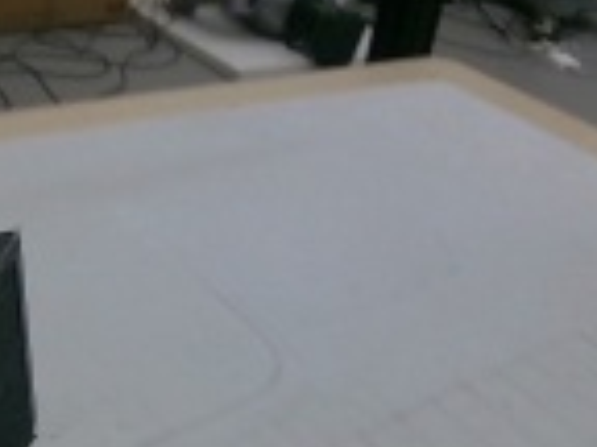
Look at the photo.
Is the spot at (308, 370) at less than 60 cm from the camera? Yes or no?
yes
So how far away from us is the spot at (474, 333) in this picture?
The depth is 39.2 cm.
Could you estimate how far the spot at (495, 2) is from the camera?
358.4 cm or so.
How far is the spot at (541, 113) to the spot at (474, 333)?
They're about 33.0 cm apart.
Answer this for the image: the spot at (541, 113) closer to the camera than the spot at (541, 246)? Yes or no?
no
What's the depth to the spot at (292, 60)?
The camera is 250.9 cm from the spot at (292, 60).
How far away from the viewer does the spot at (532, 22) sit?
Approximately 338.7 cm.
